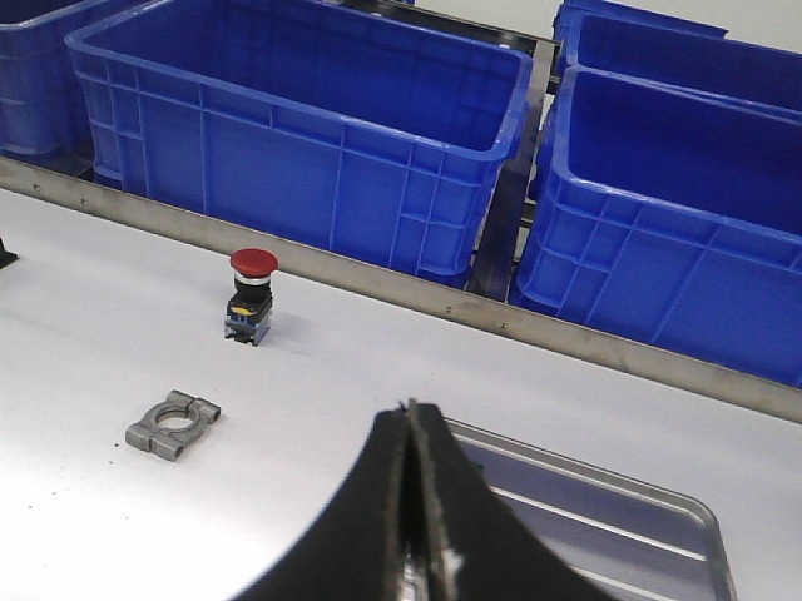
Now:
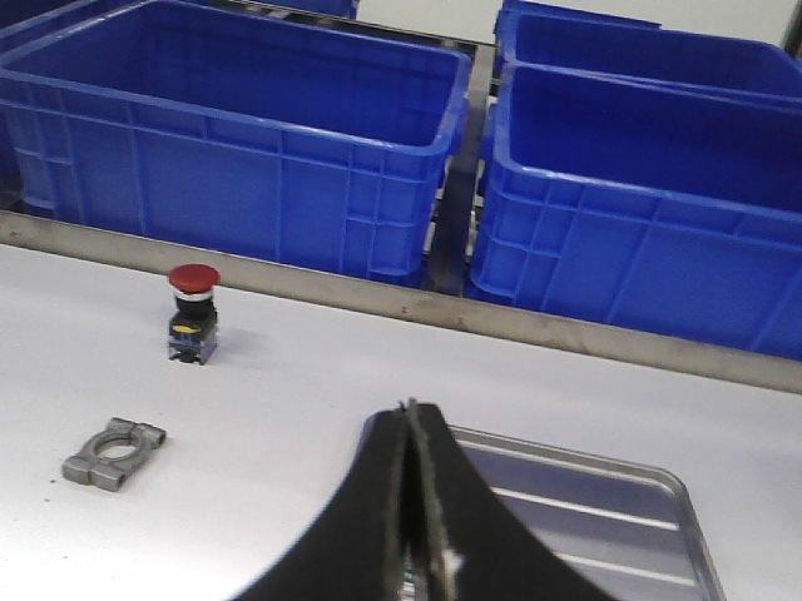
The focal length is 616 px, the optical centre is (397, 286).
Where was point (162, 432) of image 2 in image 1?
[217, 409]
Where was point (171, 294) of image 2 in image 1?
[231, 276]
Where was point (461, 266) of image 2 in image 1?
[508, 270]
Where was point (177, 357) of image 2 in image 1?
[232, 336]
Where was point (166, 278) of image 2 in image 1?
[225, 258]
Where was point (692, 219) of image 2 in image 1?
[749, 248]
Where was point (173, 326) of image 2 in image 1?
[231, 306]
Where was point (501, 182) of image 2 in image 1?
[557, 192]
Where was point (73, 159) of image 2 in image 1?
[144, 135]
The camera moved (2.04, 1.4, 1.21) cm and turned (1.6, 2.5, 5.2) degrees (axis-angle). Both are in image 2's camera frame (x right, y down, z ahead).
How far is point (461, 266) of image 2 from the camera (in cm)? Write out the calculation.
Match in image 1: (508, 270)
Lens distortion: small
Corrected for the turn = (508, 270) rotated by (-1.6, -2.5, -5.2) degrees = (479, 279)
Disparity in x = 479 - 461 = 18 px
Pixels from centre = 479 - 397 = 82 px
Depth = (focal length × move right - pixels from centre × move ahead) / disparity = (616 × 2.04 - 82 × 1.21) / 18 = (1256.64 - 99.22) / 18 = 1157.42 / 18 = 64.3 cm
